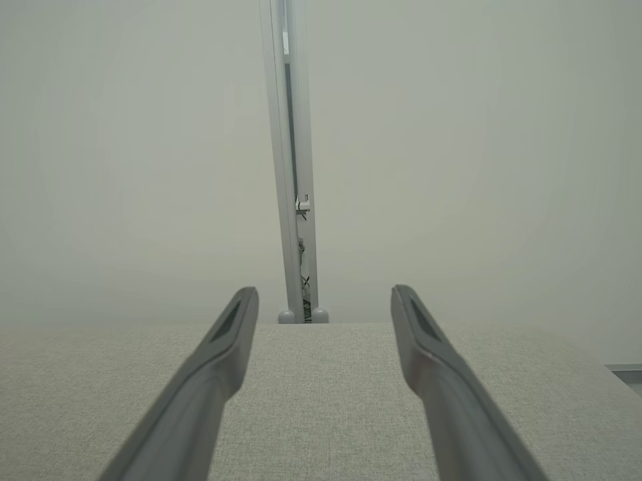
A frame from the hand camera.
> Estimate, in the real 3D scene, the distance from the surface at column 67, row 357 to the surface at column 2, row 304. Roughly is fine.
23 inches.
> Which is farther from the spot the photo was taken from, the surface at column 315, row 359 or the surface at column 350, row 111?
The surface at column 350, row 111.
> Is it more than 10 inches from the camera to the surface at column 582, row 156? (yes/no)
Yes.
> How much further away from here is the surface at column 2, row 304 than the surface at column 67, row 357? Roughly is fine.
15 inches.
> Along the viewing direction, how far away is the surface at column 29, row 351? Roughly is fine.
16 inches.
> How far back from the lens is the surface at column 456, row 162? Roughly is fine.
26 inches.
